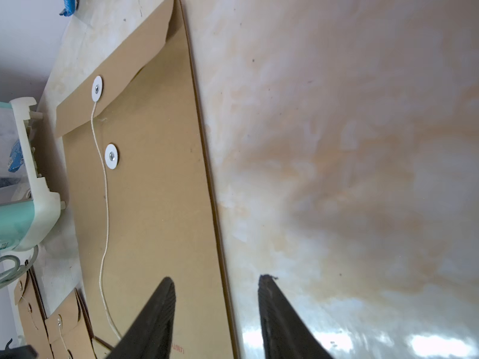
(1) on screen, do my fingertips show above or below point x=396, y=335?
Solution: Above
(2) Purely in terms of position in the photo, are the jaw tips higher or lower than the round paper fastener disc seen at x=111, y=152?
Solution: Lower
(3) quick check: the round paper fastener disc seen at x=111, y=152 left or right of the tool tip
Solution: Left
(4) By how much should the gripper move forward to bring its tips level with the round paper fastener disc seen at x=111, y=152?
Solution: About 132 millimeters
